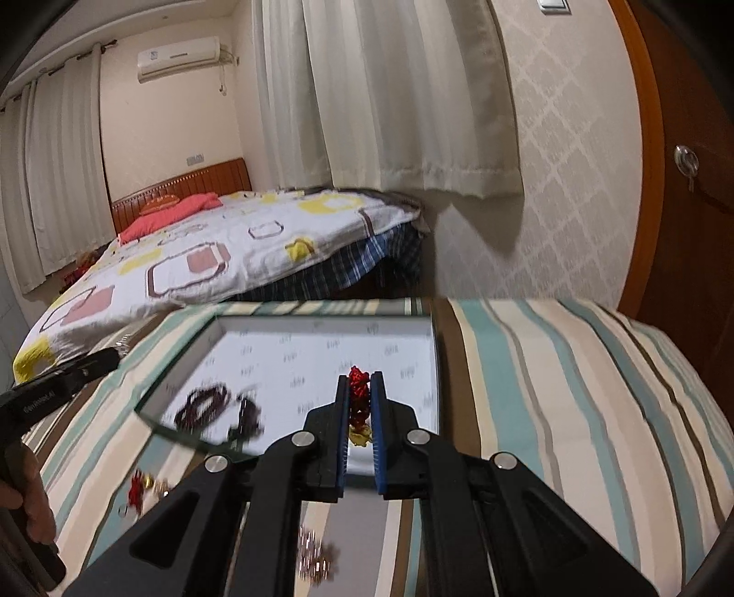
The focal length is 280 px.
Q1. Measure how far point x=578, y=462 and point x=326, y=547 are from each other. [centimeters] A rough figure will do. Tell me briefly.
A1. Between point x=578, y=462 and point x=326, y=547, the distance is 23cm.

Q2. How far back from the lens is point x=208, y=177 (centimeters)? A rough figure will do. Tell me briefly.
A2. Along the camera's viewing axis, point x=208, y=177 is 215cm out.

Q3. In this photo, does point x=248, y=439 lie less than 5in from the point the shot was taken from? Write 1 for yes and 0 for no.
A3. 0

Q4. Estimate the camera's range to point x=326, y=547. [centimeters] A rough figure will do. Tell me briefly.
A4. The camera is separated from point x=326, y=547 by 16cm.

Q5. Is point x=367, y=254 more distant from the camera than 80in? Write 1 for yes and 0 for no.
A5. 0

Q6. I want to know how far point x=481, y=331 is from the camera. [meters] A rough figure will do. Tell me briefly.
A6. Seen from the camera, point x=481, y=331 lies at a depth of 0.35m.

